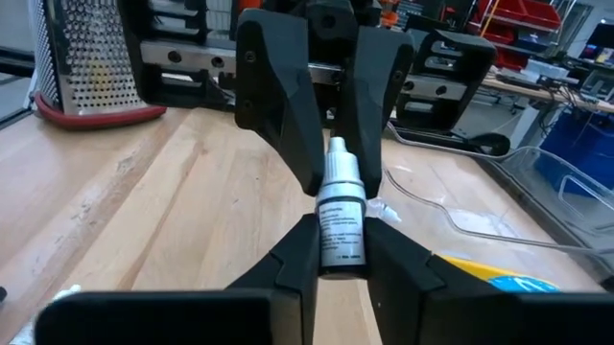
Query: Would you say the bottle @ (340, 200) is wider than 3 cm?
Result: no
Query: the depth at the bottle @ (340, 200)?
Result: 9.7 cm
